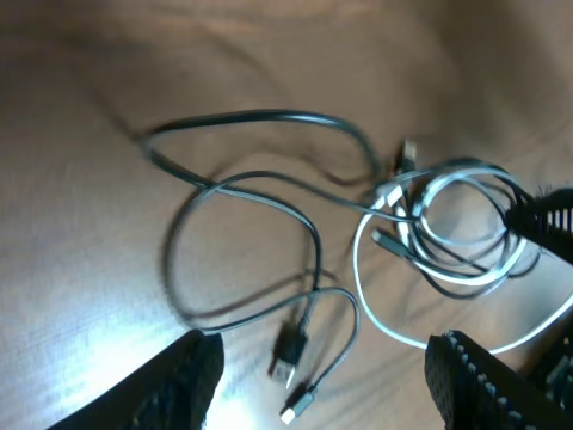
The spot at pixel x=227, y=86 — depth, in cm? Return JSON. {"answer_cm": 22.9}
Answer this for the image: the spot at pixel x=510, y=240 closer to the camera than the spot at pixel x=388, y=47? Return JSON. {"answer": false}
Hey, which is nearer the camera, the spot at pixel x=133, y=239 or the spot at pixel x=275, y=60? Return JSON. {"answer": "spot at pixel x=133, y=239"}
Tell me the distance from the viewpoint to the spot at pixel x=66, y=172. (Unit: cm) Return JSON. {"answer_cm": 19.2}
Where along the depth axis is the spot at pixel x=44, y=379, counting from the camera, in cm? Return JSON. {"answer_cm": 19.0}
